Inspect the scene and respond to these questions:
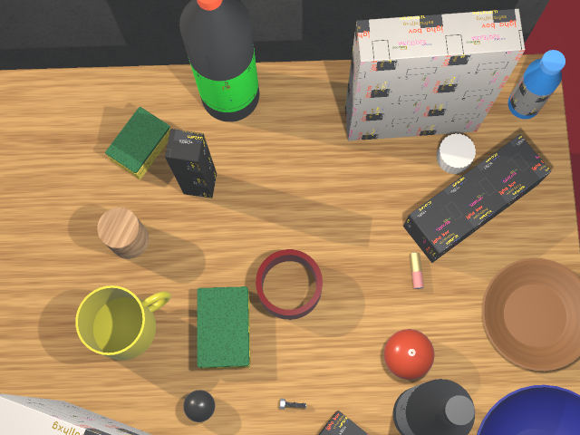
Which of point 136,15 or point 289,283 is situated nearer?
point 289,283

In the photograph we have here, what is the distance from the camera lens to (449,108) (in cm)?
116.2

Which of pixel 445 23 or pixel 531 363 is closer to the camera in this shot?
pixel 445 23

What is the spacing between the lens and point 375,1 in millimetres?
1358

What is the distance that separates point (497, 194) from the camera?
1.173 meters

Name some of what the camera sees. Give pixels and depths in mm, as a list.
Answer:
- sponge (139,142): 1231 mm
- plate (534,314): 1198 mm

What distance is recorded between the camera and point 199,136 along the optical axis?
108.4 centimetres

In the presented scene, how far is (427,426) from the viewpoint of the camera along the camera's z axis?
0.962m

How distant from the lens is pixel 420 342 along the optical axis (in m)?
1.137

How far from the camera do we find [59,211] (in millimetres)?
1247

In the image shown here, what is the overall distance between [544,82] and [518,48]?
0.180 m

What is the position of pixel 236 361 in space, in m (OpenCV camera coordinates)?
(-0.072, 0.194, 1.159)

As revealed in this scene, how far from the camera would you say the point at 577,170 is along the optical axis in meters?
2.161

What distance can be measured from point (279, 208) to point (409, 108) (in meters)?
0.239

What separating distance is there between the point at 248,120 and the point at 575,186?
117.4 centimetres

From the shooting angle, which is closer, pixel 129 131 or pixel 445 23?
pixel 445 23

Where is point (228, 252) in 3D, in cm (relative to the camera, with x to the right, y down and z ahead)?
(-8.8, 5.0, 122.9)

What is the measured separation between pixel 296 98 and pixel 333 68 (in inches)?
2.87
